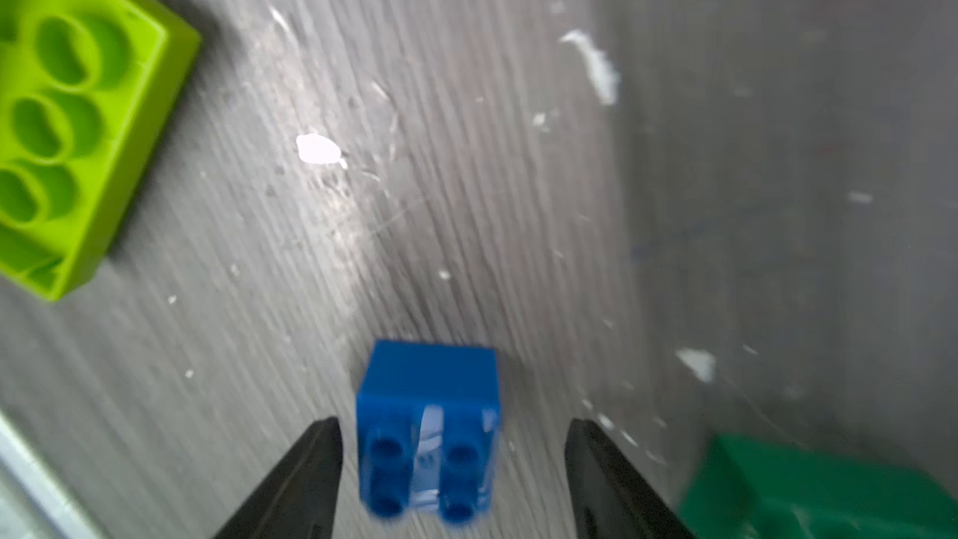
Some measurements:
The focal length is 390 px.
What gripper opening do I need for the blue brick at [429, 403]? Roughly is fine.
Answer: 3 centimetres
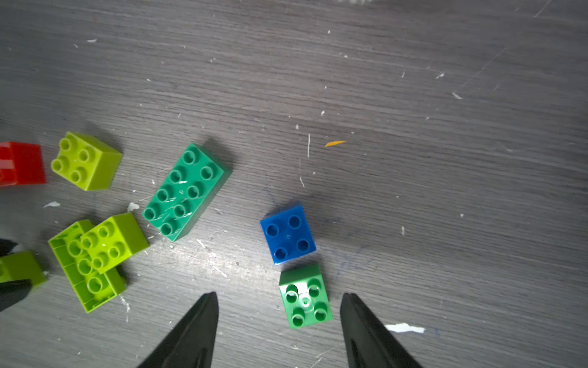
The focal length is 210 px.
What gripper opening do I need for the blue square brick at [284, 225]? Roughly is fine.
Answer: 3 centimetres
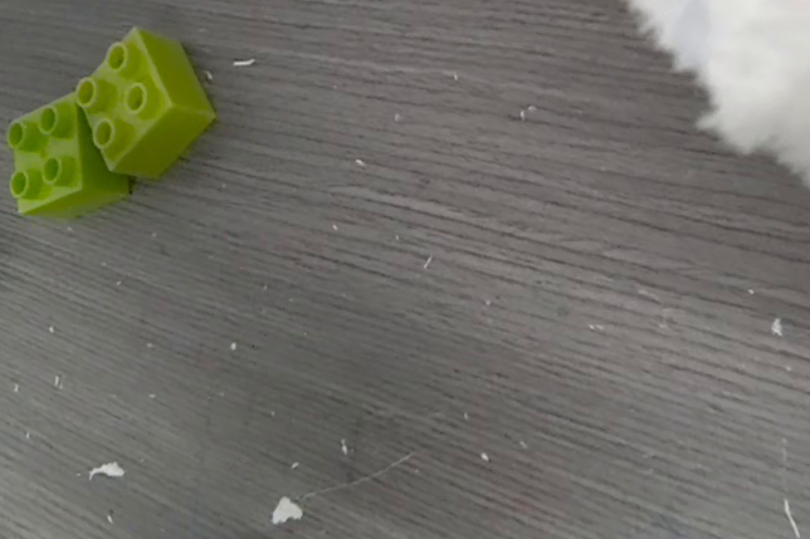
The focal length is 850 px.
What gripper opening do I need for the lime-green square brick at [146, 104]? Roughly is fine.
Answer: 4 centimetres
